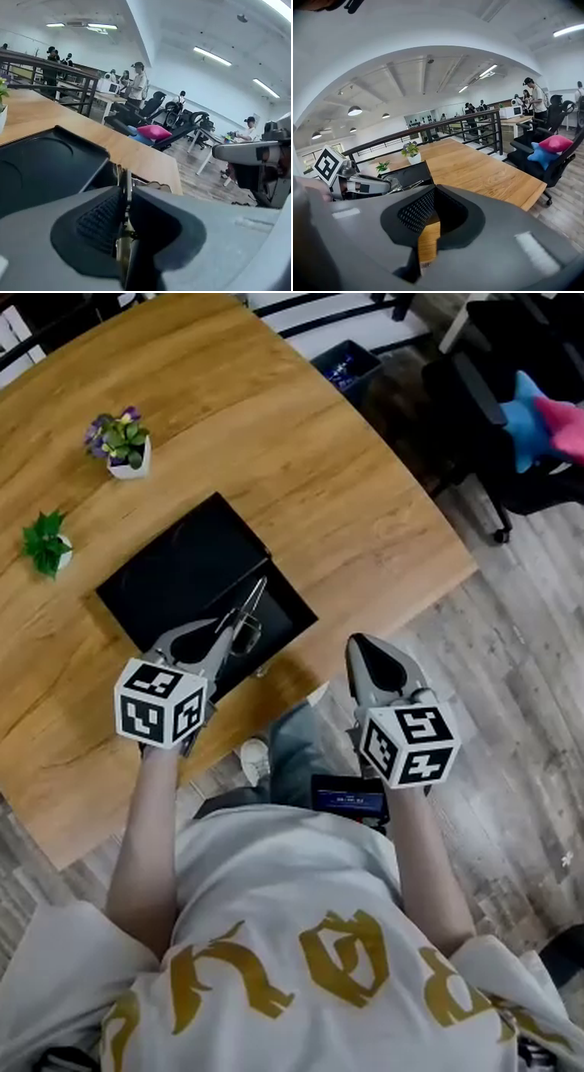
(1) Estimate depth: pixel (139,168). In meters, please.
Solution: around 0.38 metres
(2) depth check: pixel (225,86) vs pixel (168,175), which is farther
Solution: pixel (225,86)
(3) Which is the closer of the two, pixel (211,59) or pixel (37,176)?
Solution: pixel (37,176)
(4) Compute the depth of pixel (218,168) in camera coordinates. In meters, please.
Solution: around 3.21 metres
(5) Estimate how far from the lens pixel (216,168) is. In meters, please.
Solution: around 3.13 metres
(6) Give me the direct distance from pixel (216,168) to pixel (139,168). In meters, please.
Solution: around 3.39 metres
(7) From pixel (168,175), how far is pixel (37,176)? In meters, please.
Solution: around 0.37 metres
